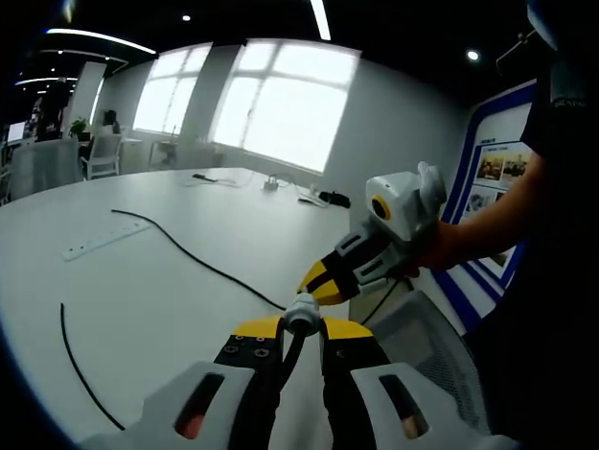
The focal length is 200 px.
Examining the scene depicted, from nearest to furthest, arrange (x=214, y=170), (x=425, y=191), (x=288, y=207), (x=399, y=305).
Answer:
(x=425, y=191), (x=399, y=305), (x=288, y=207), (x=214, y=170)

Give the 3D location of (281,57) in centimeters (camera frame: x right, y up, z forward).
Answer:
(-26.3, 238.7, 214.6)

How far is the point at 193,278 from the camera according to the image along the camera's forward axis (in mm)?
368

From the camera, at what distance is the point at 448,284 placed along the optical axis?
1460 mm

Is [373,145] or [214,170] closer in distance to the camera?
[214,170]

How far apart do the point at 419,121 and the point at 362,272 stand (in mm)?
2454

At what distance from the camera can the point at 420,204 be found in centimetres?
17.0

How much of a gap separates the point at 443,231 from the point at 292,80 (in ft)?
9.169

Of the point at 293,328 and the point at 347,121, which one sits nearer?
the point at 293,328

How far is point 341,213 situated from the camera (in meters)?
1.415

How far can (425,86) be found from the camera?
1.695m

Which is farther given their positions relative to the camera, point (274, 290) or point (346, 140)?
point (346, 140)

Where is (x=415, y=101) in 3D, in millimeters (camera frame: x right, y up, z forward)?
(1377, 1476, 1791)

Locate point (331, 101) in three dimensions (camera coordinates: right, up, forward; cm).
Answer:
(38.6, 152.0, 214.0)

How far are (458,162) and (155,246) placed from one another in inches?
108.24

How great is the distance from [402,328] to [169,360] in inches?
14.36

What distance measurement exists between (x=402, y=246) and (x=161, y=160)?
3.503 metres

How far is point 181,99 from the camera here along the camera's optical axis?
106.00 inches

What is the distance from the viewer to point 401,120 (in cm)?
191.1

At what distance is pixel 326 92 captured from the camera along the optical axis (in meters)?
2.126

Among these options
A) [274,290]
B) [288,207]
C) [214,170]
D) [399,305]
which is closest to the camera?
[399,305]

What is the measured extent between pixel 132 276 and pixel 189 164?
1538 millimetres

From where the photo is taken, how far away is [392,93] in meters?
1.856
